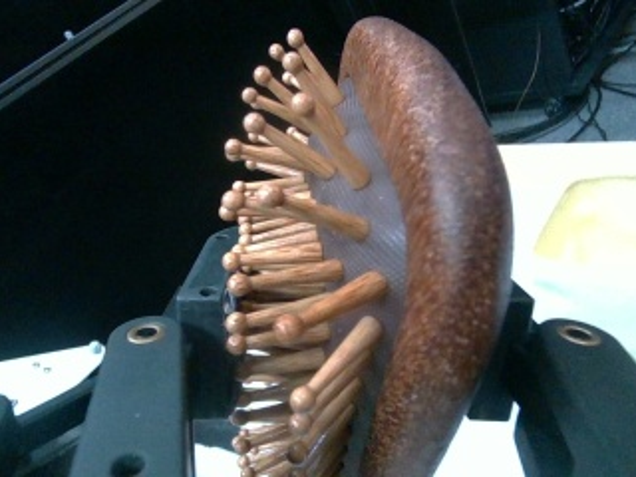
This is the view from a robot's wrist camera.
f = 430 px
the brush at pixel x=438, y=247 distance from lens (centimetres): 6
the surface at x=537, y=277 distance from lens (centimetres): 22
the surface at x=142, y=154 distance from lens (centimetres): 108
the surface at x=120, y=273 distance from lens (centimetres): 109
the surface at x=201, y=110 distance from lens (centimetres): 115
the surface at x=152, y=146 distance from lens (centimetres): 109
d(the brush at pixel x=438, y=247, the surface at x=573, y=80) (centimetres): 173
